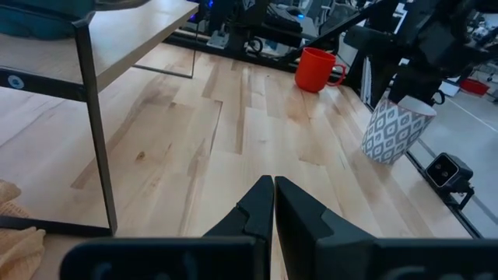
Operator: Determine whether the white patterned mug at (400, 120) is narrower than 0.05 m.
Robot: No.
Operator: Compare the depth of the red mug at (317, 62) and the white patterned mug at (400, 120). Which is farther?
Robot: The red mug.
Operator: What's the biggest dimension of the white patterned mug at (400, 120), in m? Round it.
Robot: 0.13 m.
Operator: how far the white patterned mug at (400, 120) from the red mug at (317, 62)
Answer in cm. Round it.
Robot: 31 cm.
